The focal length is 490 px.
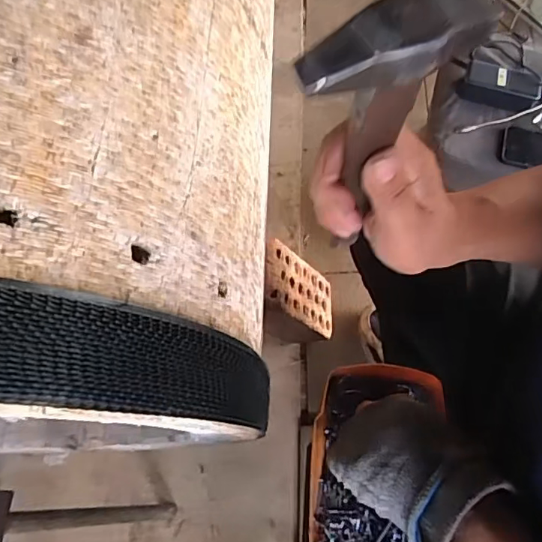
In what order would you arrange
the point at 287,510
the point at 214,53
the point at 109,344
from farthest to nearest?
the point at 287,510 → the point at 214,53 → the point at 109,344

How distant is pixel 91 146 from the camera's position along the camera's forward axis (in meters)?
0.356

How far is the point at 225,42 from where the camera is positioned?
1.626 feet

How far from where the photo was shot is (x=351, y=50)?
0.584 feet

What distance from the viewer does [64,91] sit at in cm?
35.6

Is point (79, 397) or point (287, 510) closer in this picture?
point (79, 397)

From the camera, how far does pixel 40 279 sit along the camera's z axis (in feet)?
1.035

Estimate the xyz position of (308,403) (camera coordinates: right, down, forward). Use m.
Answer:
(0.071, 0.231, 0.911)

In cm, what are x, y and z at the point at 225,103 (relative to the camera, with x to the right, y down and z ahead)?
(-4.4, -16.7, 47.9)

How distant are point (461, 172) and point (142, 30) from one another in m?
0.589

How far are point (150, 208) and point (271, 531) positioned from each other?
64.8 cm

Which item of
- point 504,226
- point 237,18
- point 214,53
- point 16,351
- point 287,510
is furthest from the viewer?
point 287,510

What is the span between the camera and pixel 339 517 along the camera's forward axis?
0.458 metres

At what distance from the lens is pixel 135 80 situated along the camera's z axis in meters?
0.393

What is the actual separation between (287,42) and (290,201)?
46.6 centimetres

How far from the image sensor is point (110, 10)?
39.6 cm

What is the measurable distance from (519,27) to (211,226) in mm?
1137

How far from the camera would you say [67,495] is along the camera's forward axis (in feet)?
2.623

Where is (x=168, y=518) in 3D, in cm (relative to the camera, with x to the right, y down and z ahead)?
(-15.3, 37.6, 83.8)

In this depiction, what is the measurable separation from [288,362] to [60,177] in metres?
0.648

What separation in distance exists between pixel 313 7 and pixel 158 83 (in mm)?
1049

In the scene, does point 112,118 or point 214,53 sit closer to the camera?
point 112,118
